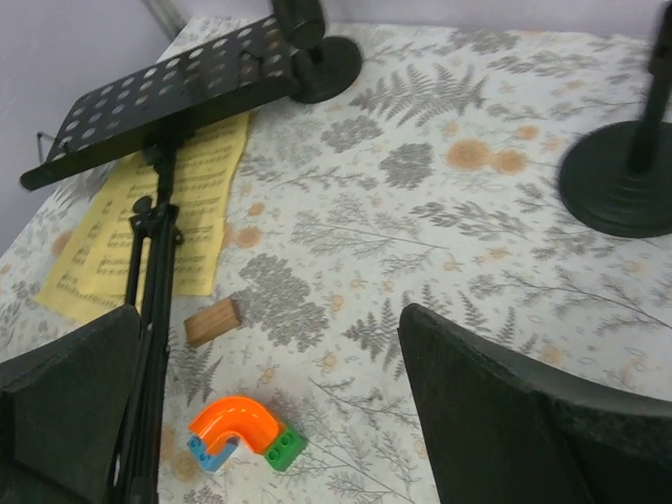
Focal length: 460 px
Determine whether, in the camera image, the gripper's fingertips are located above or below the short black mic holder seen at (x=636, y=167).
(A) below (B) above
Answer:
(A)
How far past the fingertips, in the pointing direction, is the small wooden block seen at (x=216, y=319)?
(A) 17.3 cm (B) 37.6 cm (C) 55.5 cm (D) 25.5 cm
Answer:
(A)
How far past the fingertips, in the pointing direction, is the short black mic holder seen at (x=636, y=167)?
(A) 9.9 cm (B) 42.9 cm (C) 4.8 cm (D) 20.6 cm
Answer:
(D)
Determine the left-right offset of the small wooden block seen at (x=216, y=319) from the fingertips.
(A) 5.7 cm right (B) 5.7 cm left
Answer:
(B)
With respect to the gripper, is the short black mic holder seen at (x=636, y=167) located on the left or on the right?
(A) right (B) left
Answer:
(A)
